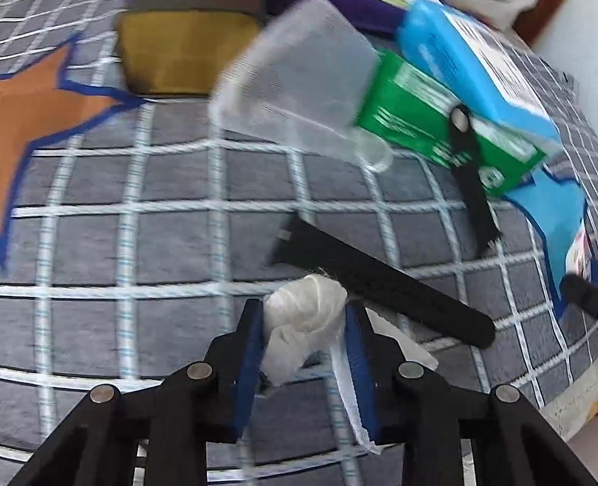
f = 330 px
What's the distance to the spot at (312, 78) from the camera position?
about 15.8 centimeters
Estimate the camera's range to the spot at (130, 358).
about 11.5 centimeters
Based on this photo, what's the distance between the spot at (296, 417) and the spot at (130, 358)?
about 7.2 centimeters
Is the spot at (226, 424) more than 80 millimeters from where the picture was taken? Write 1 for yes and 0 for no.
0
